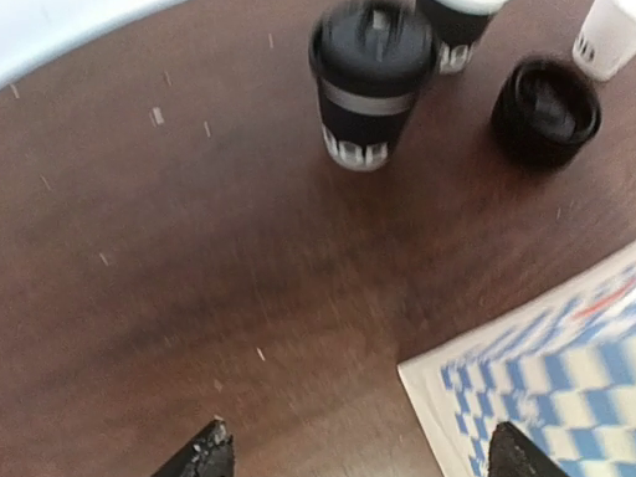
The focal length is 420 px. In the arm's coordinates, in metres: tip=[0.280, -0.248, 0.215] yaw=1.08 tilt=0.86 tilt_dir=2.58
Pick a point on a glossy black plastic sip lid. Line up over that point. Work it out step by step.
Glossy black plastic sip lid: pixel (373, 46)
Where the gripper would land: (337, 422)
Offset right in the image: about 0.012 m
Offset up in the image: about 0.220 m
Image right, in the arm's axes = (cos(yaw), sin(yaw)) = (cos(1.08), sin(1.08)) = (0.471, 0.882)
Image up, in the arm's axes = (-sin(yaw), cos(yaw)) = (-0.882, 0.471)
Move = offset right * image right + offset up * image up = 0.012 * (0.471, 0.882) + 0.220 * (-0.882, 0.471) = (-0.188, 0.114) m
Goal = tip + move = (0.280, -0.248) + (-0.188, 0.114) = (0.092, -0.134) m
Length of the move = sqrt((-0.188)^2 + 0.114^2) = 0.220 m
Lined up before moving (within 0.02 m)? 0.220 >= 0.02, so no
